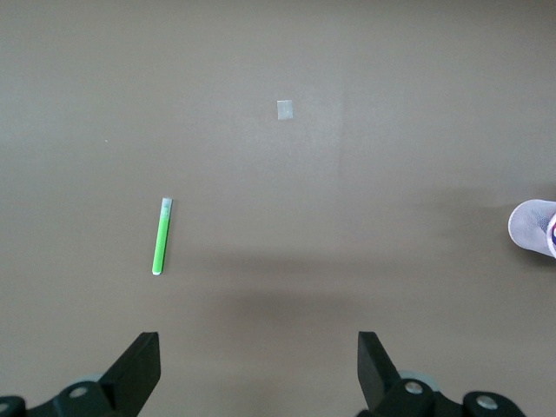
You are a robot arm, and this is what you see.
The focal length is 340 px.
Looking at this wrist-camera photo, should the end effector go up or down to be pointed right at the green pen at x=167, y=201?
(A) up
(B) down
A

to reach the small pale scrap at x=284, y=104 do the jaws go right?
(A) No
(B) Yes
B

How far do the fingertips need to slide left or right to match up with the green pen at x=167, y=201?
(A) left 17.9 centimetres
(B) right 17.9 centimetres
A

